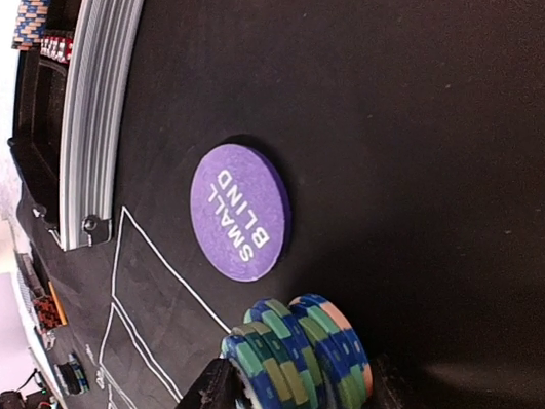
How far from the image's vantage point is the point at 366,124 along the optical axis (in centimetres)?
8.5

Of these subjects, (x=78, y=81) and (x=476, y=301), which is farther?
(x=78, y=81)

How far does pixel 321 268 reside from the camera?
10.1 cm

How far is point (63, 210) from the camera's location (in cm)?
16.2

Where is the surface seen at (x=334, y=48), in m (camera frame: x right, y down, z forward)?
(0.016, -0.042, 0.088)

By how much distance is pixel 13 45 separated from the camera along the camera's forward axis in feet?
0.713

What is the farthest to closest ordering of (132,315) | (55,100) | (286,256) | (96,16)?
(55,100) → (132,315) → (96,16) → (286,256)

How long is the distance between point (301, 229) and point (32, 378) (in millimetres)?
931

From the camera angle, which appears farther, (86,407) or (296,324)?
(86,407)

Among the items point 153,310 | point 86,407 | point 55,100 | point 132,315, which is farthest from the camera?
point 86,407

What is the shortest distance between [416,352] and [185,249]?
0.099 metres

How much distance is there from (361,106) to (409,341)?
6.4cm

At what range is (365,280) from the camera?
0.091 meters

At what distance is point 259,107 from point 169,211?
0.066 metres

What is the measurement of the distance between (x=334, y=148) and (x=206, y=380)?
0.069 meters

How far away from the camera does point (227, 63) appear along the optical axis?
0.114 metres

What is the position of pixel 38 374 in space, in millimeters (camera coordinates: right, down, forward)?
(-596, 429, 679)

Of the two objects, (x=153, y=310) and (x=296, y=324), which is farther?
(x=153, y=310)

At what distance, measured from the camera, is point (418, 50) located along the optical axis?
0.073m

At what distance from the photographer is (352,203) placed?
91 mm

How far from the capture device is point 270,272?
0.114 m

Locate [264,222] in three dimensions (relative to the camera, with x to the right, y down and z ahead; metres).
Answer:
(-0.003, 0.006, 0.108)

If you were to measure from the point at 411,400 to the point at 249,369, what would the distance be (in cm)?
3.7
